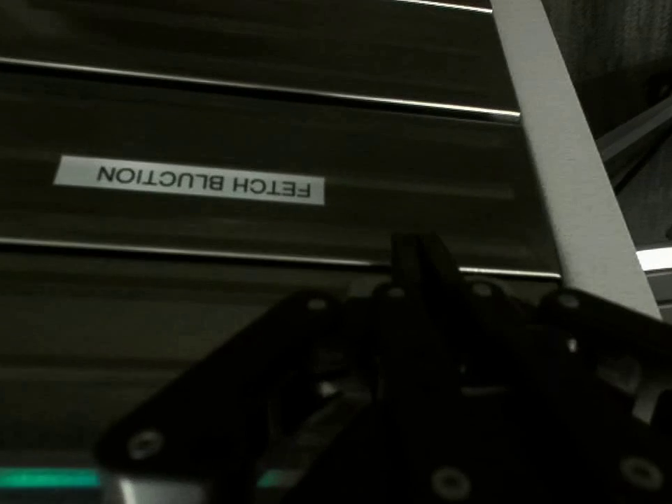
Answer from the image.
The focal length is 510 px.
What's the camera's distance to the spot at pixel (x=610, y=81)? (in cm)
The camera is 141.1 cm from the spot at pixel (x=610, y=81).
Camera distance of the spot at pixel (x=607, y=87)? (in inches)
About 55.9 in from the camera.
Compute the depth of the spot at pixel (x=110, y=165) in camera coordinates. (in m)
Depth: 0.187 m.
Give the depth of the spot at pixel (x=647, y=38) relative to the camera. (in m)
About 1.328 m.
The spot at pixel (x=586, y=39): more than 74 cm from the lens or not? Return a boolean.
True
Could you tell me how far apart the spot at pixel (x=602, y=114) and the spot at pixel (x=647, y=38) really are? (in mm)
Looks like 223 mm.
